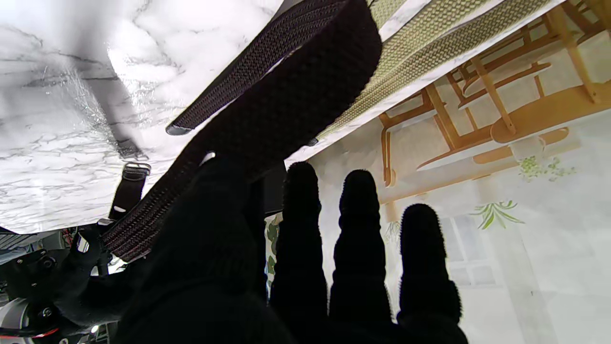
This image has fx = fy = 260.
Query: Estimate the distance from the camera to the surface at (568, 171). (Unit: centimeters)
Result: 44.1
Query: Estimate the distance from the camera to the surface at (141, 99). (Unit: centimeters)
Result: 29.5
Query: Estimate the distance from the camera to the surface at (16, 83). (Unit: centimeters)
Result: 22.5
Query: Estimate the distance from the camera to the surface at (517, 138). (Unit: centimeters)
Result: 49.3
